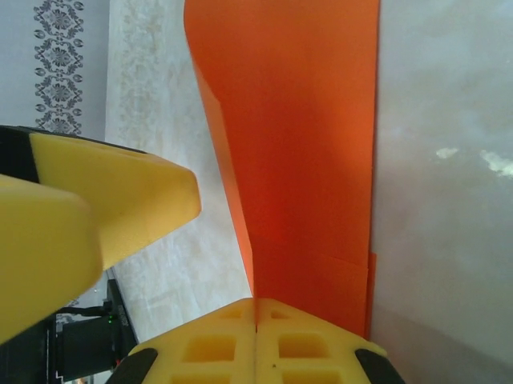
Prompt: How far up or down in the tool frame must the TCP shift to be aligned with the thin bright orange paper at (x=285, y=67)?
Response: up: 6 centimeters

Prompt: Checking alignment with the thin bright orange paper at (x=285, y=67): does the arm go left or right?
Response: right

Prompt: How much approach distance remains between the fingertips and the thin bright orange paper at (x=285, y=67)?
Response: roughly 5 centimeters

